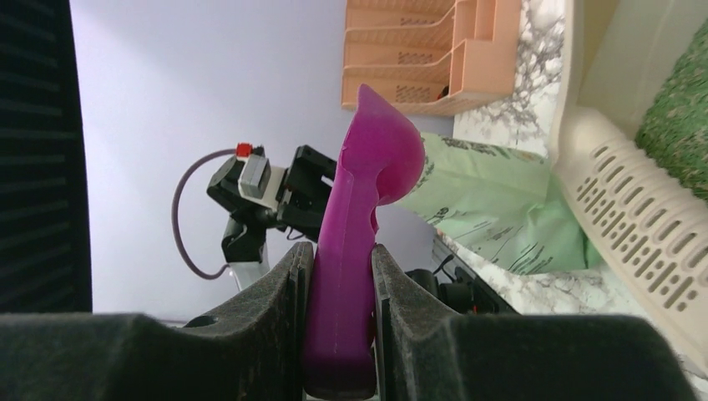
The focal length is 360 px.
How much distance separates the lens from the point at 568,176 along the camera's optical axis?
0.315 metres

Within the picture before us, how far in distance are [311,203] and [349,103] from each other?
0.464 metres

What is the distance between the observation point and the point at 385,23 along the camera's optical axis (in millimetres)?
867

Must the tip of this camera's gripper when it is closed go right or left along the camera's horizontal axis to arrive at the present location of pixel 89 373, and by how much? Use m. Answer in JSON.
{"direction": "left", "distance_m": 0.018}

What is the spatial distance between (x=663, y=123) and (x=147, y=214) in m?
1.020

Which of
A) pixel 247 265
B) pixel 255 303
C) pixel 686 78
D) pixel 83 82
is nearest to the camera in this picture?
pixel 255 303

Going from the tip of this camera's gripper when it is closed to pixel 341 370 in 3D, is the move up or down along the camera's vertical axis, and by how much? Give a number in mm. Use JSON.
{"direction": "down", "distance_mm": 28}

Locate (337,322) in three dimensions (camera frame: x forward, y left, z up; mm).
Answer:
(108, 6, -36)

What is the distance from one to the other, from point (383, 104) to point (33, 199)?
3071mm

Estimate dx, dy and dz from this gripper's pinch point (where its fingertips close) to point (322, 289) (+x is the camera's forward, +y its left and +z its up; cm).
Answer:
(-3.1, 0.6, -0.9)

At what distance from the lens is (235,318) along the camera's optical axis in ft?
0.234

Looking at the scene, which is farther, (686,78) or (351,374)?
(686,78)

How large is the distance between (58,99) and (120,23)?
2182mm

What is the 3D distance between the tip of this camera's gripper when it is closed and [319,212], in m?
0.344

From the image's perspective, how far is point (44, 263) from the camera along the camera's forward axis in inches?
96.59

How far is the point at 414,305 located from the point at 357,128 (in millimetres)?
133

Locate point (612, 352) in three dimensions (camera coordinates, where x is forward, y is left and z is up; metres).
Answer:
(0.031, -0.022, -0.013)

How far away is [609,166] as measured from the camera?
27.9 centimetres

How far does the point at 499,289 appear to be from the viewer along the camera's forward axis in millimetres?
621

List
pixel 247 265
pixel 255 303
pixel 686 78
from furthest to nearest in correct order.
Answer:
1. pixel 247 265
2. pixel 686 78
3. pixel 255 303

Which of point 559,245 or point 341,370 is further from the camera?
point 559,245

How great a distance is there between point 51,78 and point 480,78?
2924mm

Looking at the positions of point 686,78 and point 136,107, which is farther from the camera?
point 136,107

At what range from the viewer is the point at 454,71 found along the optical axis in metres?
0.646

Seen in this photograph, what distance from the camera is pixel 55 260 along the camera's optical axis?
252.4 cm

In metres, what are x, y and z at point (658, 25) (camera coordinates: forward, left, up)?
(0.289, -0.244, 0.143)

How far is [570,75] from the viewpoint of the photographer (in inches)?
11.44
